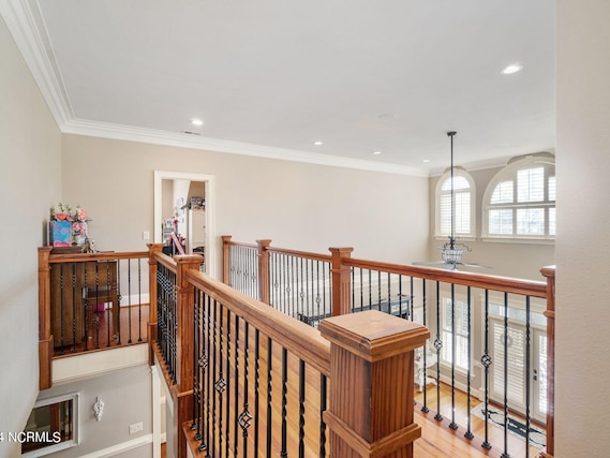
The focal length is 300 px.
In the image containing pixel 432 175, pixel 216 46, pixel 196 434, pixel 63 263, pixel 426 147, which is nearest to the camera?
pixel 196 434

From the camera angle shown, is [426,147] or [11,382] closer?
[11,382]

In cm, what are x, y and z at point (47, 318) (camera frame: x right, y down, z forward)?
(-246, 85, 294)

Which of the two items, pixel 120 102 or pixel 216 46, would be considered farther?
pixel 120 102

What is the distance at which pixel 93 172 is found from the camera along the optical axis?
4176mm

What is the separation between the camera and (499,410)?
19.6 feet

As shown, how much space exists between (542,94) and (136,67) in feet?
14.0

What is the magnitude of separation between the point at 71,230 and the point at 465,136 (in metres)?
5.72

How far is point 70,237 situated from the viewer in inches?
133

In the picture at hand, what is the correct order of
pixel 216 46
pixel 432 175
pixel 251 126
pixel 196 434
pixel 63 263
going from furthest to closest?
pixel 432 175
pixel 251 126
pixel 63 263
pixel 216 46
pixel 196 434

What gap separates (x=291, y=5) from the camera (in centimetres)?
205

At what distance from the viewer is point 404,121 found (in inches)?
169

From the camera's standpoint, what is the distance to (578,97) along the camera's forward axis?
1.02 m

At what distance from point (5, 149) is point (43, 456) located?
3.90 m

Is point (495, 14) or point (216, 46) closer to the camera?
point (495, 14)

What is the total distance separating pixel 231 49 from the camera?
2.53m

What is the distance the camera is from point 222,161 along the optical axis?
5134mm

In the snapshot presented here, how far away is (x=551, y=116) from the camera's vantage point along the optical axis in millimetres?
4096

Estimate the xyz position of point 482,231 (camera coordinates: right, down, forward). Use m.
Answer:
(4.11, 0.05, 6.99)

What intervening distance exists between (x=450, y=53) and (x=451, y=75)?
0.44 m

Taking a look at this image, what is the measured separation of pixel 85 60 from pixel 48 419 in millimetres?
4574

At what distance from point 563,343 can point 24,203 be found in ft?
11.6

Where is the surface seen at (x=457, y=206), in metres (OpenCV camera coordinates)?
(3.81, -0.56, 7.57)
